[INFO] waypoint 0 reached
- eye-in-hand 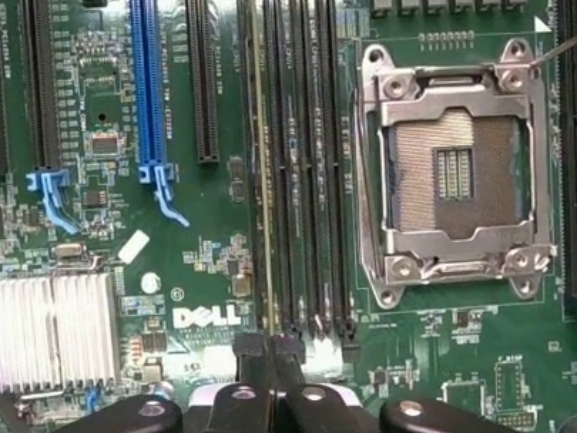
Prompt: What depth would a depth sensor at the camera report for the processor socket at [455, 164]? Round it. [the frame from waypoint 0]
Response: About 23 centimeters.

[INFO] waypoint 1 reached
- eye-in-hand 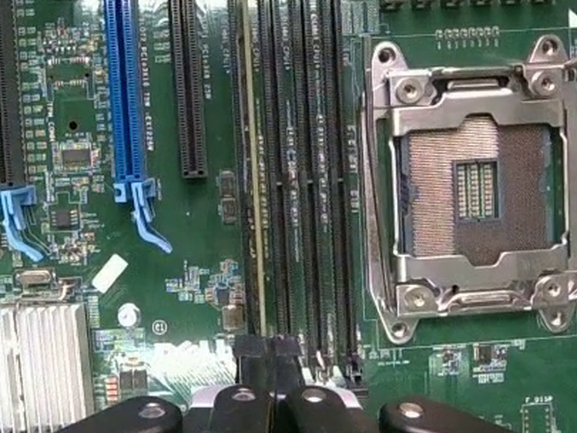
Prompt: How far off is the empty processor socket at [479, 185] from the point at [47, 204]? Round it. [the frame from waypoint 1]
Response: Roughly 15 centimeters in a straight line.

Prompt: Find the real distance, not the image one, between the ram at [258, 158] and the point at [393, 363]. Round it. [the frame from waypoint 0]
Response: Approximately 10 centimeters.

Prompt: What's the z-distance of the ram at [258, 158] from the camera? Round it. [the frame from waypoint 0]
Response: Approximately 21 centimeters.

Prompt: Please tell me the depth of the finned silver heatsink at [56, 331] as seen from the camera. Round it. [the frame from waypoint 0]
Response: Estimated at 21 centimeters.

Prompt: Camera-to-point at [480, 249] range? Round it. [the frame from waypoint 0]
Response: The depth is 23 centimeters.

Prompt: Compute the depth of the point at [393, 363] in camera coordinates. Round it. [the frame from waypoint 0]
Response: Close to 24 centimeters.

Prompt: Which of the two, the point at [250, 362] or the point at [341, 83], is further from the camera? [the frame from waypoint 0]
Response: The point at [341, 83] sits farther back.

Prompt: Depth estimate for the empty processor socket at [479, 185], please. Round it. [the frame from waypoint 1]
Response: About 20 centimeters from the camera.

